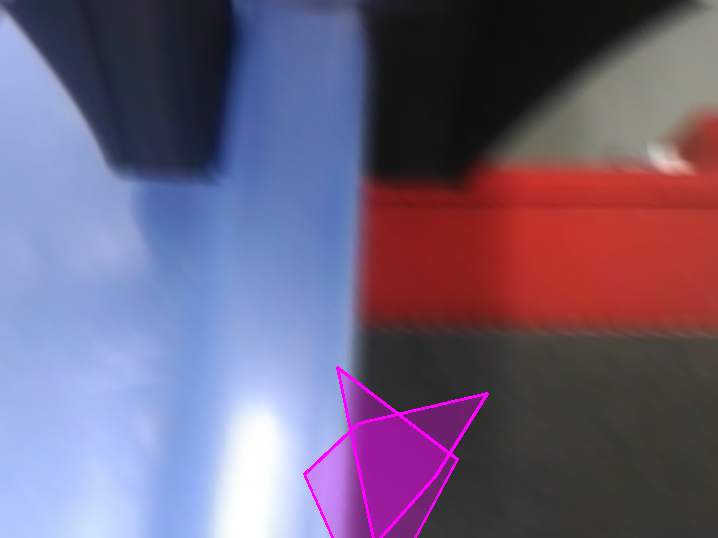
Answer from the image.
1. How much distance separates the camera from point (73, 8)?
approx. 8.0cm
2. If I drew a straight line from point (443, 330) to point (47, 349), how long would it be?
approx. 12.0cm
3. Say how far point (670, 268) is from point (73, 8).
approx. 20.4cm
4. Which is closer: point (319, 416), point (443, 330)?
point (319, 416)
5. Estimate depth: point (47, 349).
approx. 13.6cm
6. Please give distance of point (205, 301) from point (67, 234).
approx. 2.3cm
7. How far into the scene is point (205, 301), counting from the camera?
approx. 14.2cm
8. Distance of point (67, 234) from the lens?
approx. 14.2cm
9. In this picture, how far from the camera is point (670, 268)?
approx. 25.5cm
